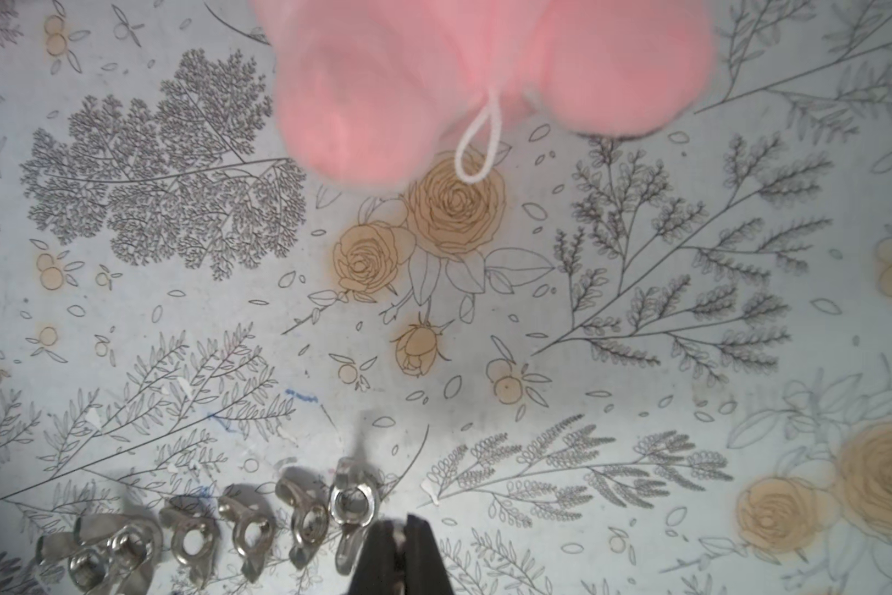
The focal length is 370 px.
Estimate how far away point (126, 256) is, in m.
0.161
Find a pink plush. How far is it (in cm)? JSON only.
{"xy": [390, 72], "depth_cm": 6.7}
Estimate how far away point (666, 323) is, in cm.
13.7
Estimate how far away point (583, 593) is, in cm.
14.2
